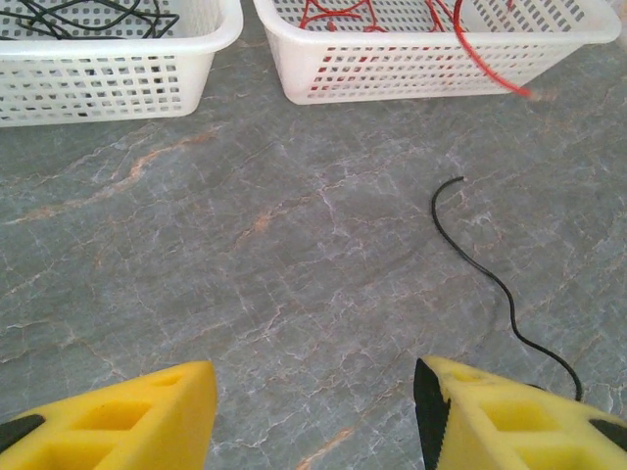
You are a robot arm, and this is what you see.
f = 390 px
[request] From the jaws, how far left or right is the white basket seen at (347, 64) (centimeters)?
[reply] right: 2.6cm
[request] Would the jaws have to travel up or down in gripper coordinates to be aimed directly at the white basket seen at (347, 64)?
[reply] up
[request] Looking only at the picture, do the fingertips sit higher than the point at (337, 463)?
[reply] yes
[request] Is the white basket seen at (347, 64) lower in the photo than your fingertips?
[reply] no
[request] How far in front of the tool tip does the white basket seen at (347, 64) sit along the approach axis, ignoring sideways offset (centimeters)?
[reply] 27.7cm
